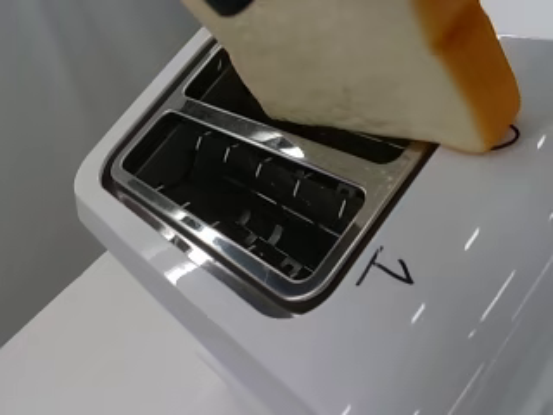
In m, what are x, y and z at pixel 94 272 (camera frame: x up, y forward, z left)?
(-0.079, 0.640, 0.224)

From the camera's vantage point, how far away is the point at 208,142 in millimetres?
256

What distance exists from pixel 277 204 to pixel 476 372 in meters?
0.13

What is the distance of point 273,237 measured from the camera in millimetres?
267

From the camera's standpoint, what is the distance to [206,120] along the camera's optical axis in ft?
0.82

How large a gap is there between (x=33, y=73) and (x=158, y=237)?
1003 mm

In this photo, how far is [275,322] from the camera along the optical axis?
0.16 metres

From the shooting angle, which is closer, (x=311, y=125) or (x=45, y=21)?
(x=311, y=125)

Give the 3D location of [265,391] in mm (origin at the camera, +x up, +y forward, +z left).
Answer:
(-55, 156, 4)

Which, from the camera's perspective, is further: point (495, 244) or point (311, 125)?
point (311, 125)

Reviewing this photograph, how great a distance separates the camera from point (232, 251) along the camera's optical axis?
7.37 inches

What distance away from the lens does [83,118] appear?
115.1 centimetres

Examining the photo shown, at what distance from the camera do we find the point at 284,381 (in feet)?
0.48

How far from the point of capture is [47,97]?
1.09 meters

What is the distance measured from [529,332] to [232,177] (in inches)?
6.27

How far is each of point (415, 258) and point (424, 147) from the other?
0.04 m

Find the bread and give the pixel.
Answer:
(363, 59)

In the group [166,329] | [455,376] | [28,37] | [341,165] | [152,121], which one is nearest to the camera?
[455,376]
